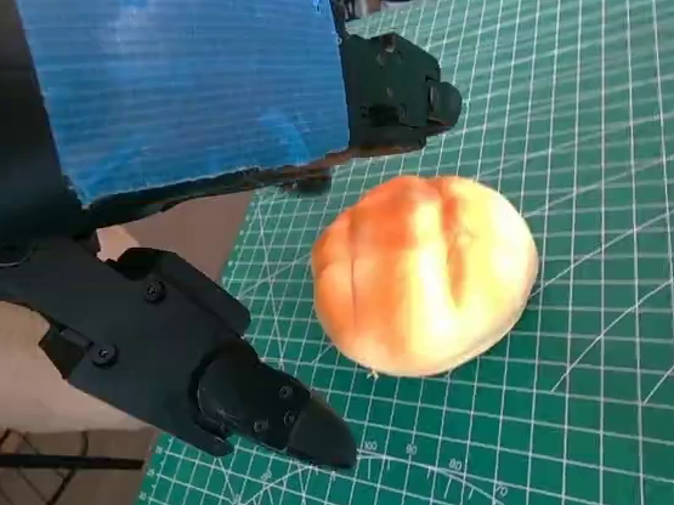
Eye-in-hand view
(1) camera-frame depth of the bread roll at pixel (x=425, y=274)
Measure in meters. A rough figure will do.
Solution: 0.14 m.
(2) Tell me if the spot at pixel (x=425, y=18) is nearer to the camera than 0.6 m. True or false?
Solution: True.
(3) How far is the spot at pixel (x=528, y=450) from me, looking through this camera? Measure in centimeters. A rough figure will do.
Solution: 15 cm.
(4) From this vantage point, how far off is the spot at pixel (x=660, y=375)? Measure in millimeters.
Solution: 140 mm.
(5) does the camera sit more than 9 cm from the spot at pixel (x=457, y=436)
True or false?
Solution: True.
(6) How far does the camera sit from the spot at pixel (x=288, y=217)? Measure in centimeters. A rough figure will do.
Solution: 26 cm.
